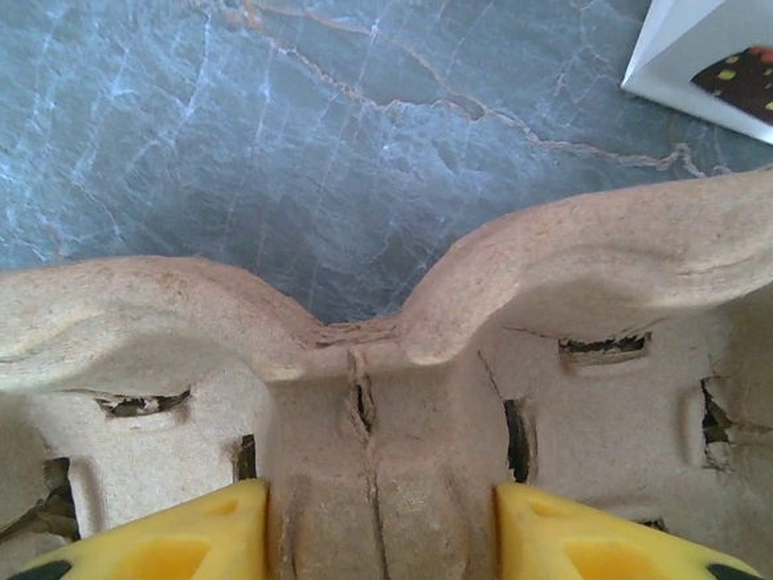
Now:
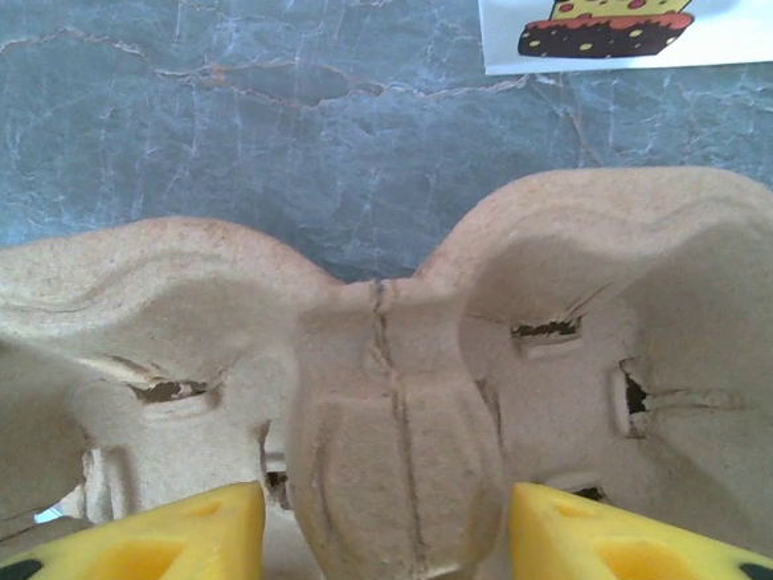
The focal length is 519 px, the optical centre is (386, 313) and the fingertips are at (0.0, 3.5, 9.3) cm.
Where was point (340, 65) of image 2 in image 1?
[434, 60]
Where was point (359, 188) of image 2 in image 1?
[417, 237]
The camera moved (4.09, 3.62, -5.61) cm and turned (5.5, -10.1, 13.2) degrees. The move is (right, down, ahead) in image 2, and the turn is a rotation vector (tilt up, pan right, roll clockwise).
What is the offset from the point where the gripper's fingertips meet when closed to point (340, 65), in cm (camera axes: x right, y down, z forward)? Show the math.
In image 1: (434, 60)
Lens distortion: small
Without the rotation = (434, 60) rotated by (-5.5, 10.1, -13.2) degrees = (471, 100)
Parallax in x = 471 − 340 = 131 px
Pixels from centre = 471 − 386 = 85 px
Depth = (focal length × move right − pixels from centre × move ahead) / parallax = (519 × 4.09 − 85 × (-5.61)) / 131 = (2122.71 − (-476.85)) / 131 = 2599.56 / 131 = 19.8 cm
Right of the camera = (x − centre x) × depth / focal length = (340 − 386) × 19.8 / 519 = -1.8 cm
Down from the camera = (y − centre y) × depth / focal length = (65 − 313) × 19.8 / 519 = -9.5 cm
From the fingertips = (right, down, depth) − fingertips = (-1.8, -9.5, 19.8) − (0.0, 3.5, 9.3) = (-1.8, -13.0, 10.5) cm
Between the fingers? no
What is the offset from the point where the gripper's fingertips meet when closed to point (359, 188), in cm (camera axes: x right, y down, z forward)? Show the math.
In image 1: (417, 237)
Lens distortion: small
Without the rotation = (417, 237) rotated by (-5.5, 10.1, -13.2) degrees = (496, 270)
Parallax in x = 496 − 359 = 137 px
Pixels from centre = 496 − 386 = 110 px
Depth = (focal length × move right − pixels from centre × move ahead) / parallax = (519 × 4.09 − 110 × (-5.61)) / 137 = (2122.71 − (-617.1)) / 137 = 2739.81 / 137 = 20.0 cm
Right of the camera = (x − centre x) × depth / focal length = (359 − 386) × 20.0 / 519 = -1.0 cm
Down from the camera = (y − centre y) × depth / focal length = (188 − 313) × 20.0 / 519 = -4.8 cm
From the fingertips = (right, down, depth) − fingertips = (-1.0, -4.8, 20.0) − (0.0, 3.5, 9.3) = (-1.0, -8.3, 10.7) cm
Between the fingers? no
